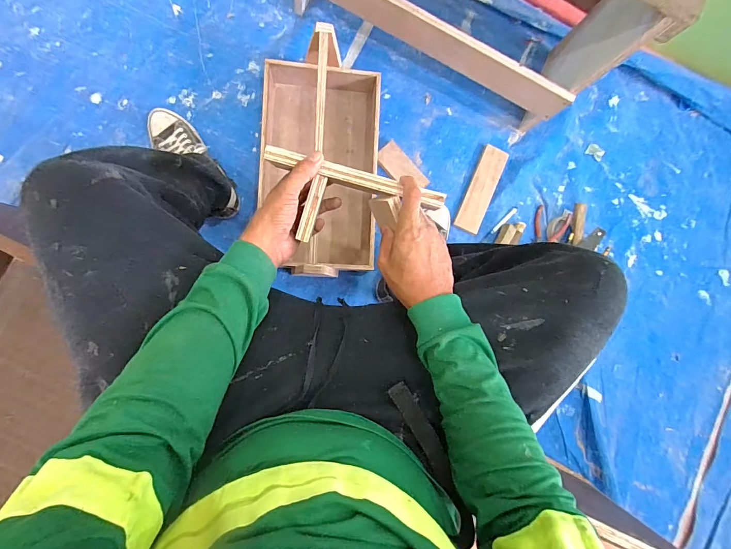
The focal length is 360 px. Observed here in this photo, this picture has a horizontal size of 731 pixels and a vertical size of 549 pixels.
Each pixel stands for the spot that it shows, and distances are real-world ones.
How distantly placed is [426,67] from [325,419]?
2.915 feet

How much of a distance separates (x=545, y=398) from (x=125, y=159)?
0.61m

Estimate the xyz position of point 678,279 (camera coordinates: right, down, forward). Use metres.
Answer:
(0.875, 0.014, 0.998)

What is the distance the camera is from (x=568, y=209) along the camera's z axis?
3.180 feet

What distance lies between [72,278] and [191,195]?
10.62 inches

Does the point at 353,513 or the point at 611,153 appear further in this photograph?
the point at 611,153

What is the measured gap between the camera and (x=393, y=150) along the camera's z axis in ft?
2.94

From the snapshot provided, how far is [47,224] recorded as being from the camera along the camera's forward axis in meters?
0.35

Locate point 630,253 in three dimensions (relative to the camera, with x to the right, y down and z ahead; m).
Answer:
(0.733, -0.059, 0.988)

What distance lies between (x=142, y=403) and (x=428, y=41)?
0.82 metres

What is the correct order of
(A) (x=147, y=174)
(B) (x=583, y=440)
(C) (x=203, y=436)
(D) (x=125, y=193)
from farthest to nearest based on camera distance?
(B) (x=583, y=440) → (A) (x=147, y=174) → (D) (x=125, y=193) → (C) (x=203, y=436)

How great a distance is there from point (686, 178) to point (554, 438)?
0.82 meters

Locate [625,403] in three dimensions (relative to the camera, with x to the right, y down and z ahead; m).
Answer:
(0.705, 0.351, 0.967)

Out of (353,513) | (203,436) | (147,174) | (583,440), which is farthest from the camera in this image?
(583,440)

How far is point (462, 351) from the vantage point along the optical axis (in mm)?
405

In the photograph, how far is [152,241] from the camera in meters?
0.40

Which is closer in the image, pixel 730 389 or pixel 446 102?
pixel 446 102

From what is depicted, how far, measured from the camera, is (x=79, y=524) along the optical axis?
0.23m

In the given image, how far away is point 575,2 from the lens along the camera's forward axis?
2.831ft

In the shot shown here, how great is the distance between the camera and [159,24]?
82.4 centimetres

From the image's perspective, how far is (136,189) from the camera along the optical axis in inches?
15.90

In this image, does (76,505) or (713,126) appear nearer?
(76,505)

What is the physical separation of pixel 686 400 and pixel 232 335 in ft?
4.09
